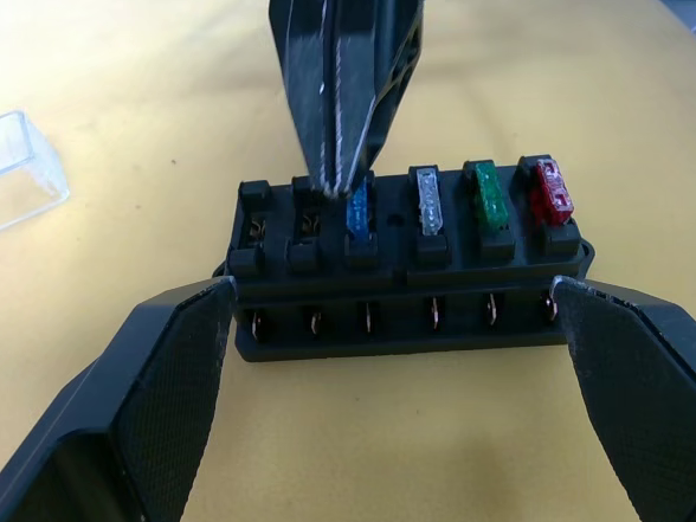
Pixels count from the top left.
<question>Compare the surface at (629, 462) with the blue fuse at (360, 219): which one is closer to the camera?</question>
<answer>the surface at (629, 462)</answer>
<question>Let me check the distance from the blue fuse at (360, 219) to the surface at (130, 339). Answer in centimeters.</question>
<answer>6.2 centimeters</answer>
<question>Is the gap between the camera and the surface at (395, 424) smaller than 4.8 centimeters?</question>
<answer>nope</answer>
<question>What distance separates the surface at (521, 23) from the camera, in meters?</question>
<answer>0.220 meters</answer>
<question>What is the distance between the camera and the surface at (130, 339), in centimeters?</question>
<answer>6.9 centimeters</answer>
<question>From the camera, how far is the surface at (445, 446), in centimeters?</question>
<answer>11.4 centimeters</answer>
